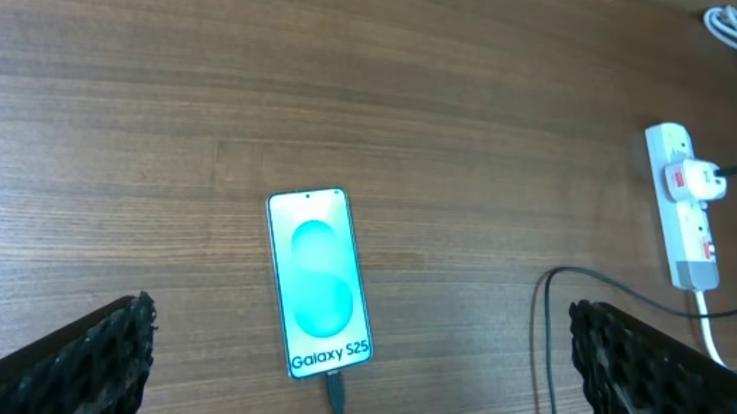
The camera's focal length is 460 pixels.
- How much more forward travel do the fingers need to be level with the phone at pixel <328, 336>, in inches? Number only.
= 7.7
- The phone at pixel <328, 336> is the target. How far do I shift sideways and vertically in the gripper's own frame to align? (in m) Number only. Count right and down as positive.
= (-0.034, 0.214)
